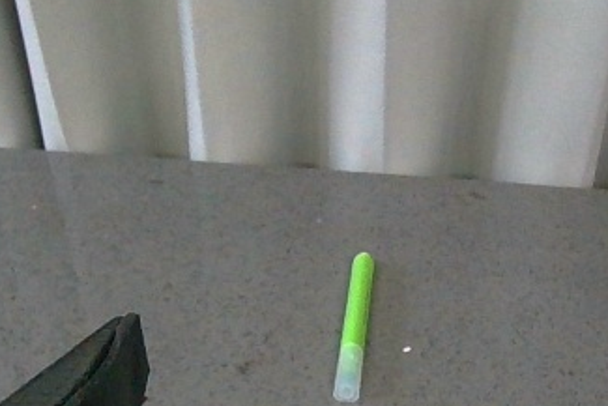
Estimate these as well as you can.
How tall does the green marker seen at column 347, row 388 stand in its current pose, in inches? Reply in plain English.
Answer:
I'd say 0.6 inches.
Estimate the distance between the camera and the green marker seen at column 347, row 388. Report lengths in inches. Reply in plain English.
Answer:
Estimated at 17.8 inches.
